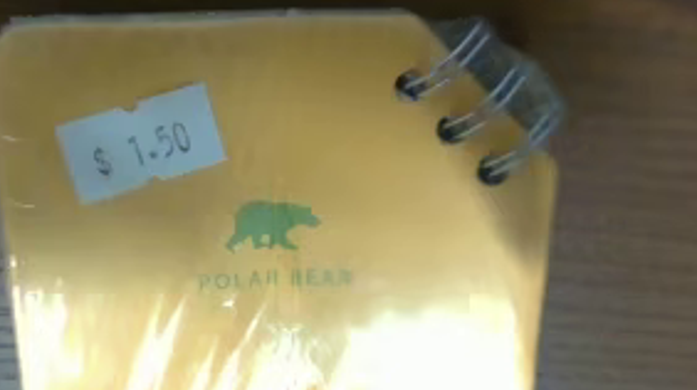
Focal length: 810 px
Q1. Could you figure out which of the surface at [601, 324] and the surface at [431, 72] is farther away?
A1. The surface at [601, 324].

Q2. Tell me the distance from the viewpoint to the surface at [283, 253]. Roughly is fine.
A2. About 111mm.

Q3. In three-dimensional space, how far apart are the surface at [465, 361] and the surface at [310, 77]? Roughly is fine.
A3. About 48mm.

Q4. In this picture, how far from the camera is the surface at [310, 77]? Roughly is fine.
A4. About 108mm.

